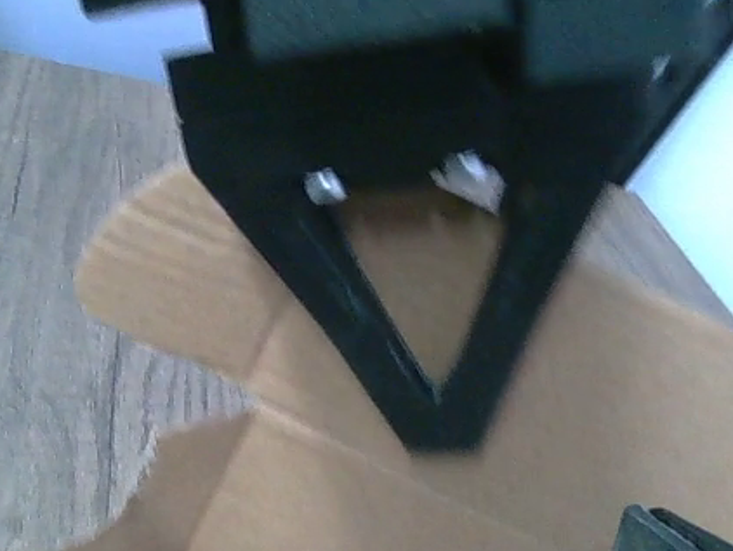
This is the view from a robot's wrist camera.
farther from lens, the surface at (310, 332) or the surface at (575, 77): surface at (310, 332)
the surface at (686, 132) distance to camera (centimetres): 74.1
true distance the surface at (678, 115) to the surface at (575, 77) (centimetres): 75.4
farther-by the surface at (153, 56) vs the surface at (548, 390) (centimetres): 45.7
